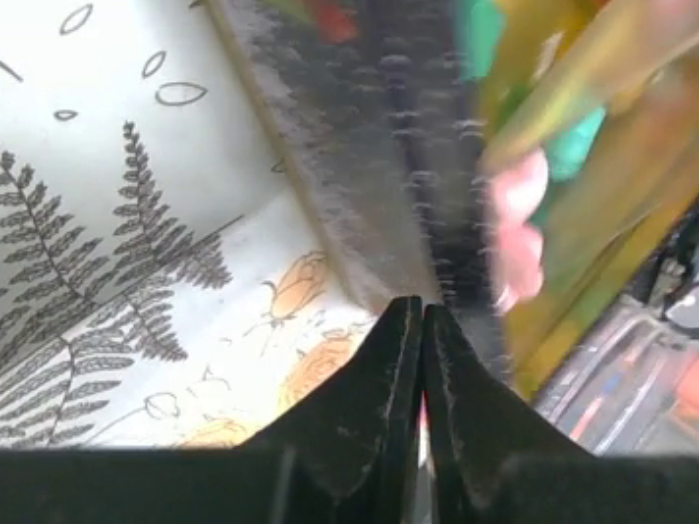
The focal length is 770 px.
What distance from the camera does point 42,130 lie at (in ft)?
0.384

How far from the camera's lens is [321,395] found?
0.318 feet

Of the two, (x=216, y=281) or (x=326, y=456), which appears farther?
(x=216, y=281)

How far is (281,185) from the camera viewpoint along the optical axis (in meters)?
0.164

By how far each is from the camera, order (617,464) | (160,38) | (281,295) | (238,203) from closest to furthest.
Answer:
(617,464)
(160,38)
(238,203)
(281,295)

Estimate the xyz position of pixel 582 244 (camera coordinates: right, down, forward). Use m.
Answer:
(0.061, -0.005, 0.198)

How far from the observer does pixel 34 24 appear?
0.108m

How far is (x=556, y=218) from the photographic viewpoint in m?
0.199

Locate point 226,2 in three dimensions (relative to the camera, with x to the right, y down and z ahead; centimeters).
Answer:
(-1.8, -3.9, 11.7)

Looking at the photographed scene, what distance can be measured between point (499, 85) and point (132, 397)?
108mm

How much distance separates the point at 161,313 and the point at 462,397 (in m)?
0.082

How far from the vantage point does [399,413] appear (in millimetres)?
92

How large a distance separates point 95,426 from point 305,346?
0.060 metres

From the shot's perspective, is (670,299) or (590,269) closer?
(590,269)

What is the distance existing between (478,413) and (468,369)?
0.050 feet

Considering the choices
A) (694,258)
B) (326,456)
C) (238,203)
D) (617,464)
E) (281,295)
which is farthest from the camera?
(694,258)

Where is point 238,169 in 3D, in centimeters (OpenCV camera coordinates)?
(-2.1, -1.8, 15.1)

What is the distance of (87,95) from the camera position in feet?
0.391

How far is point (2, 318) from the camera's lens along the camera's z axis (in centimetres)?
13.1

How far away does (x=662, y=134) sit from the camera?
0.668 ft

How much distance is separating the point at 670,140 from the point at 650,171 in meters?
0.011

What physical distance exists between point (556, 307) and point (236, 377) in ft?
0.266
